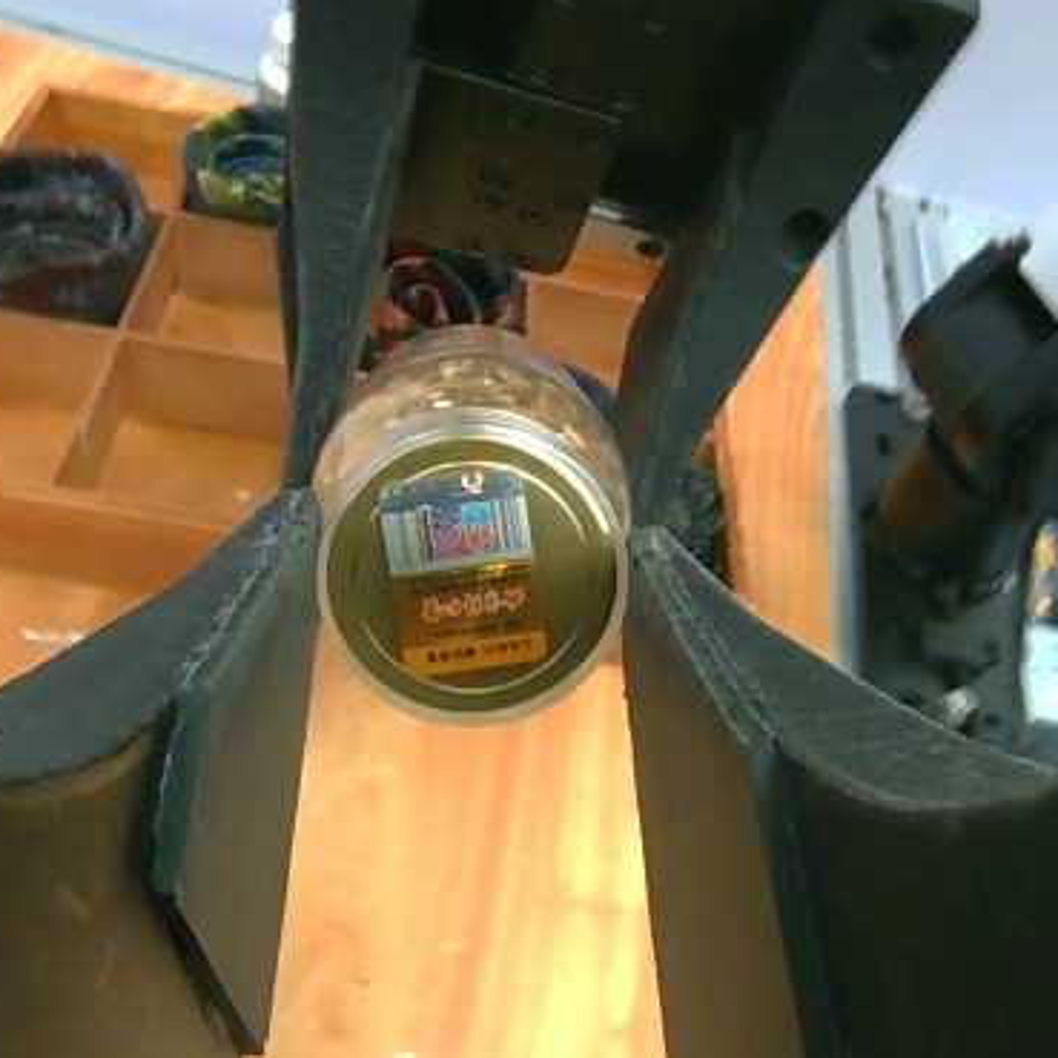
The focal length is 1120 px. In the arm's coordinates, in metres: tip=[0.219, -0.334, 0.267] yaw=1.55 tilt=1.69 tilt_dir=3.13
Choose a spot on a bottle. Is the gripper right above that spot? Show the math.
Bottle: at (471, 474)
Spot straight below the gripper: (473, 536)
Offset right in the image ≈ -0.002 m
Offset up in the image ≈ -0.001 m
Image right, in the arm's axes = (cos(yaw), sin(yaw)) = (cos(1.55), sin(1.55)) = (0.021, 1.000)
Image up, in the arm's axes = (-sin(yaw), cos(yaw)) = (-1.000, 0.021)
Move = offset right * image right + offset up * image up = -0.002 * (0.021, 1.000) + (-0.001) * (-1.000, 0.021) = (0.001, -0.002) m
Target = tip + move = (0.219, -0.334) + (0.001, -0.002) = (0.220, -0.336) m
Length of the move = sqrt(0.001^2 + (-0.002)^2) = 0.002 m
Lined up (within 0.02 m)? 0.002 < 0.02, so yes
